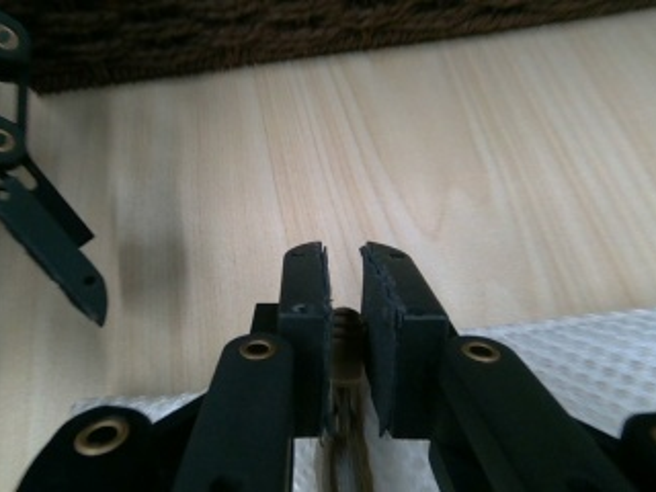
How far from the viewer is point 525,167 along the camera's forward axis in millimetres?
162

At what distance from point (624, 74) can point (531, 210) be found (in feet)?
0.255

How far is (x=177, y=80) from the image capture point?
0.585 feet

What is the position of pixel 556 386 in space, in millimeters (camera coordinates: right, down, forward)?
(49, 30, 98)

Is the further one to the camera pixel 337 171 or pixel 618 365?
pixel 337 171

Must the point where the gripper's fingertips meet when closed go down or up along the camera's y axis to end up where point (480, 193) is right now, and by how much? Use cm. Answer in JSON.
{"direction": "up", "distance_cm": 2.4}

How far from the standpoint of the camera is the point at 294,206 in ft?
0.505

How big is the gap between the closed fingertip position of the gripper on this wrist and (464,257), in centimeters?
5.4

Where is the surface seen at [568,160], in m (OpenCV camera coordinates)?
(0.085, -0.030, 0.163)

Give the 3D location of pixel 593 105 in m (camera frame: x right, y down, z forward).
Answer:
(0.100, -0.053, 0.174)

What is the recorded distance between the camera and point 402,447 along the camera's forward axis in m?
0.091

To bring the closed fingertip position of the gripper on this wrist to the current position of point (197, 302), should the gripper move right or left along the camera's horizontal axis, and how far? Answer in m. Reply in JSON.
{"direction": "left", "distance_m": 0.042}

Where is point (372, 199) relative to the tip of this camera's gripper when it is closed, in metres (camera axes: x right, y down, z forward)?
(0.014, -0.022, 0.043)

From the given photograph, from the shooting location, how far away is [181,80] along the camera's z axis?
0.585 feet

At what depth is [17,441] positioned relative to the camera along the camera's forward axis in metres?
0.120

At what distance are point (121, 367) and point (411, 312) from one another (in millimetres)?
98

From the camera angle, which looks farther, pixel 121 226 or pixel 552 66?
pixel 552 66

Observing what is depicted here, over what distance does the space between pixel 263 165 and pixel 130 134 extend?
0.179 ft

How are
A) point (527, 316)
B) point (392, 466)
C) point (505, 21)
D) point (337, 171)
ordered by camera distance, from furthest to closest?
point (505, 21)
point (337, 171)
point (527, 316)
point (392, 466)

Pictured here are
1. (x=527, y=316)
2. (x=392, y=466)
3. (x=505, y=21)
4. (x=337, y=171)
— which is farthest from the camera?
(x=505, y=21)

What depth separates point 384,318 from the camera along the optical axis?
78 mm

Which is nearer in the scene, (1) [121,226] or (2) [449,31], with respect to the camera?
(1) [121,226]

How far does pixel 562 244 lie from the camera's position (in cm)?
14.9

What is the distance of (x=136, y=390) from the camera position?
126mm

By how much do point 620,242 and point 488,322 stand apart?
0.174 feet

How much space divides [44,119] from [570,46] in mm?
216
